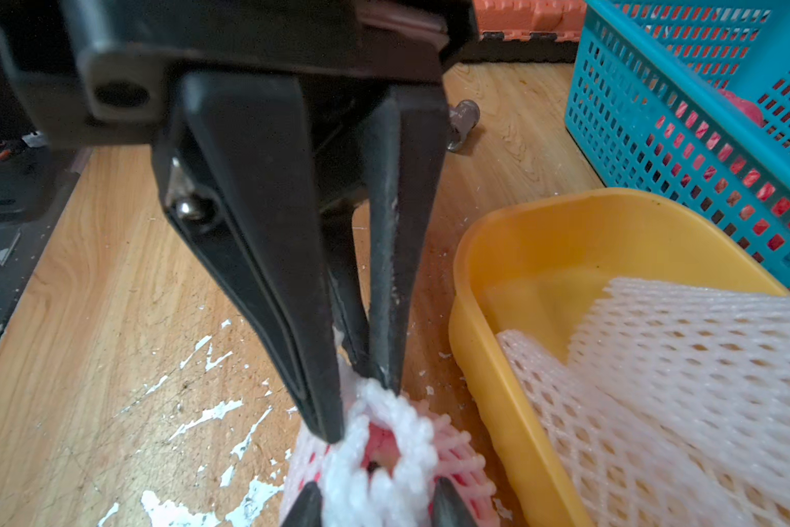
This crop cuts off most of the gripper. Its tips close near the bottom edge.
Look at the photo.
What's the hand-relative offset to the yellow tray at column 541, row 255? right 10.6 centimetres; up 1.0 centimetres; forward 15.6 centimetres
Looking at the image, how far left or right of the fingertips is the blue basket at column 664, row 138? right 19.7 centimetres
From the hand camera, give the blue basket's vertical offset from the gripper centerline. up 7.5 centimetres
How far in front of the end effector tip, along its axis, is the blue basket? approximately 20.1 centimetres
